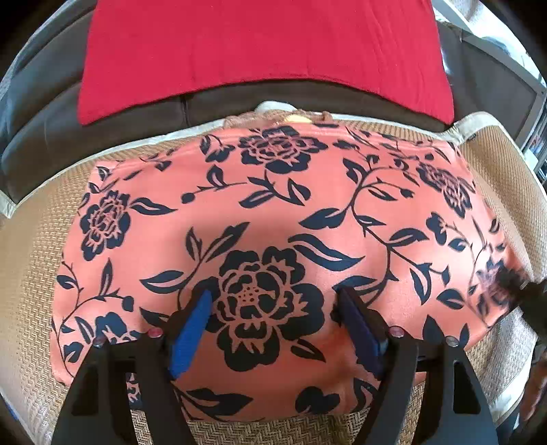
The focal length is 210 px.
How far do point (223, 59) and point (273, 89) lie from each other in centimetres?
10.1

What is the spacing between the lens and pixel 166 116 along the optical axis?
289 millimetres

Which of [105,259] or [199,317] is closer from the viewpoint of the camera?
[199,317]

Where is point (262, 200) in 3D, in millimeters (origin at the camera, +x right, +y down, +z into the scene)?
(-8, -24, 159)

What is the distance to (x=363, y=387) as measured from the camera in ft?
0.307

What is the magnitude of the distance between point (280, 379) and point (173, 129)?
383mm

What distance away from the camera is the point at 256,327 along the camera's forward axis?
0.387ft

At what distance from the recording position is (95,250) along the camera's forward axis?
0.136 metres

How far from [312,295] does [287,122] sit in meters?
0.190

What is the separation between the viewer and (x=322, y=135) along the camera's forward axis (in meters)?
0.203

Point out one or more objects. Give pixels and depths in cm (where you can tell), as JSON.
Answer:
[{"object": "floral garment", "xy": [274, 212], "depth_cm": 15.4}, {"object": "woven tan mat", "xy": [31, 246]}]

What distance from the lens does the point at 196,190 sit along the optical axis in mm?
167

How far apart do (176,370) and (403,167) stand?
25.1 centimetres

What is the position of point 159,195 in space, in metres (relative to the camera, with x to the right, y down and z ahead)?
(-0.100, -0.032, 0.165)

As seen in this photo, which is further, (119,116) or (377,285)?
(119,116)

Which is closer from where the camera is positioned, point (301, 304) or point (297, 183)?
point (301, 304)

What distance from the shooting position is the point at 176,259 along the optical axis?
5.43 inches

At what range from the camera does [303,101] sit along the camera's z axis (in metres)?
0.315
